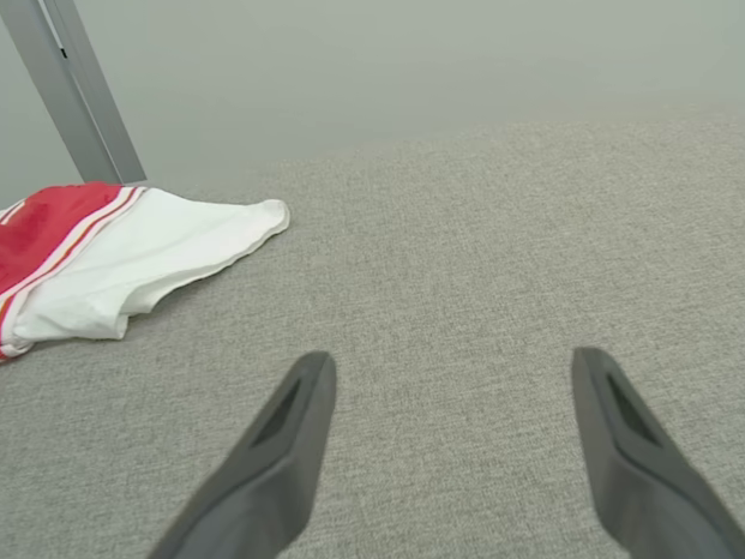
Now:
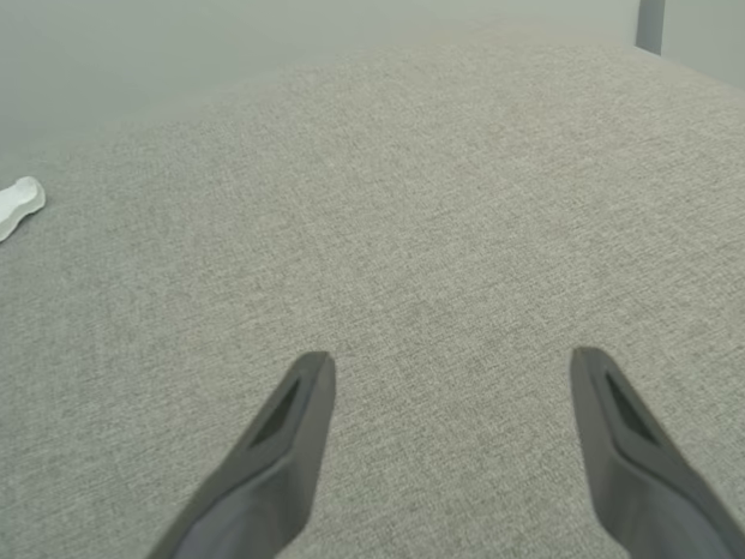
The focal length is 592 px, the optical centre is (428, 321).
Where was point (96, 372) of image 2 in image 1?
[343, 405]
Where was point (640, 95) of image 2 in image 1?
out of view
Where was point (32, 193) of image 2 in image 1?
[281, 216]
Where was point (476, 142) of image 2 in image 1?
[721, 233]
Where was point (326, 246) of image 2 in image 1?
[569, 319]
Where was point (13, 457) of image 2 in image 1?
hidden
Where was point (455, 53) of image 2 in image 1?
[684, 134]
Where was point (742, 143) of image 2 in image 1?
out of view
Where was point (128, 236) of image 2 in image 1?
[369, 272]
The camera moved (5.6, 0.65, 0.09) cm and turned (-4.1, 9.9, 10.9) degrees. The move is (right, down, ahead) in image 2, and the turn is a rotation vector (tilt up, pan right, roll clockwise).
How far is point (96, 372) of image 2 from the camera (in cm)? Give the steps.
Same point in image 1: (343, 405)
Lens distortion: small
Corrected for the turn = (343, 405) rotated by (4.1, -9.9, -10.9) degrees = (251, 390)
Shift in x = 251 - 96 = 155 px
Pixels from centre = 251 - 428 = -177 px
Depth = (focal length * move right - pixels from centre * move ahead) / shift = (592 * 5.6 - (-177) * 0.09) / 155 = (3315.2 - (-15.93)) / 155 = 3331.13 / 155 = 21.5 cm
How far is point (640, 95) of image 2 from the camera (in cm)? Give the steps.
Same point in image 1: out of view, so can't triangulate
Estimated depth ≈ 33.5 cm
